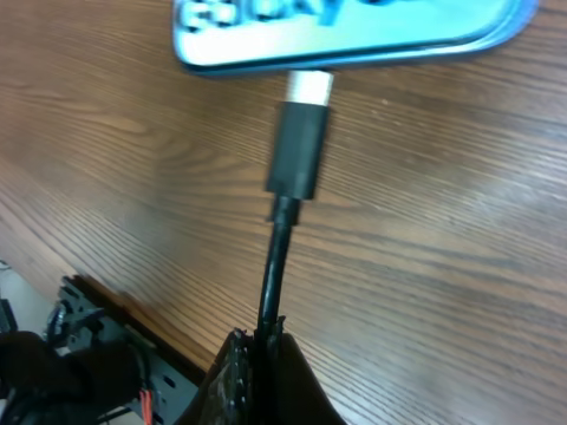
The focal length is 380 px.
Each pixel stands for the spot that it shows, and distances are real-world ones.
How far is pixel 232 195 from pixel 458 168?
194mm

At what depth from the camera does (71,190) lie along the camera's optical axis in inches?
19.07

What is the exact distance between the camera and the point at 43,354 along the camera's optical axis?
28.8cm

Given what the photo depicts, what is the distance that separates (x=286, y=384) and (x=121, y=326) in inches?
14.70

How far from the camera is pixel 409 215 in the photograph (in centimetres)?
28.5

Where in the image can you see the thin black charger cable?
(277, 266)

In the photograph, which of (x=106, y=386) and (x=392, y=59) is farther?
(x=106, y=386)

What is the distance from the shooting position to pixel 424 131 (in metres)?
0.282

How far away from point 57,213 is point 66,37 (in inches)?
9.29

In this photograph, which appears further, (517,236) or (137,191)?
(137,191)

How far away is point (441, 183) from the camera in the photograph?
0.903 feet

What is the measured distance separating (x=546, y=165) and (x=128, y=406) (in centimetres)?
40.3

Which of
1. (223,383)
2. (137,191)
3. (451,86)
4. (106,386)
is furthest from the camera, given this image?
(137,191)

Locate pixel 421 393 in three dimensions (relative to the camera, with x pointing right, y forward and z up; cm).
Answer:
(9.9, 27.7, -13.0)

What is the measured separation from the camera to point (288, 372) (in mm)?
70

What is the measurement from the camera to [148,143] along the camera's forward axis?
0.417 metres

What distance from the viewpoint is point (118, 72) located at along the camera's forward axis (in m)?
0.446

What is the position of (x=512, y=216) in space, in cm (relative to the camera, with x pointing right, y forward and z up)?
(14.9, 25.4, -0.3)
